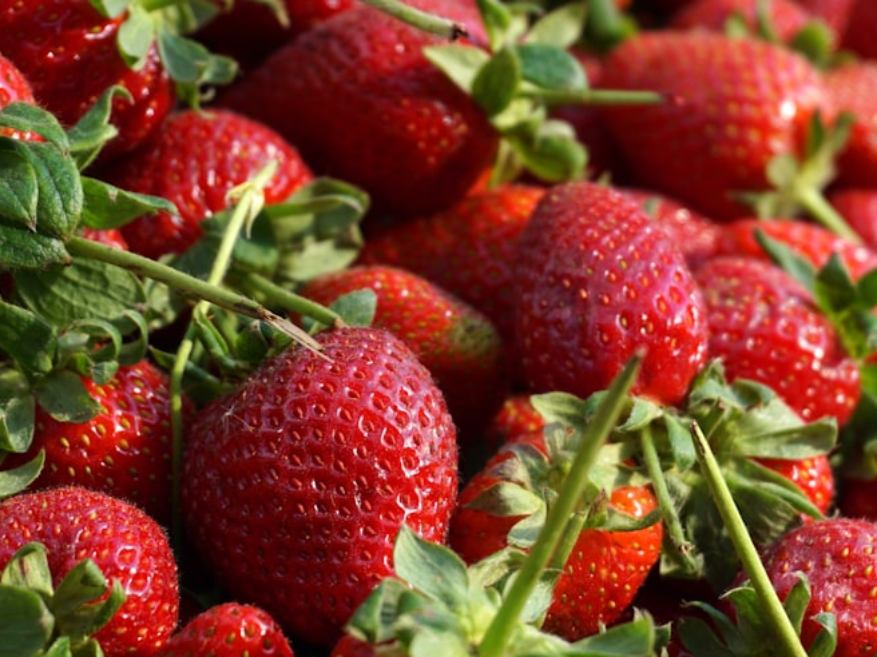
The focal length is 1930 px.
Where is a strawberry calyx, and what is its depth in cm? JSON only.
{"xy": [507, 609], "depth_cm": 22.9}
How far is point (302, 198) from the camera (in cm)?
32.6
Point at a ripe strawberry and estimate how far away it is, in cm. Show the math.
Pixel: (318, 476)
Endpoints: (235, 596), (407, 347)
Span in pixels = √((407 - 235)² + (596 - 347)²) = 303 px
True span ≈ 4.2 cm
Depth = focal length · true span / span in pixels = 1930 · 4.2 / 303 = 26.8 cm
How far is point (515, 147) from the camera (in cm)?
35.7
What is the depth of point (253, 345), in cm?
28.4
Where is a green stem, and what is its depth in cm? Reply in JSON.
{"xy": [774, 608], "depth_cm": 26.1}
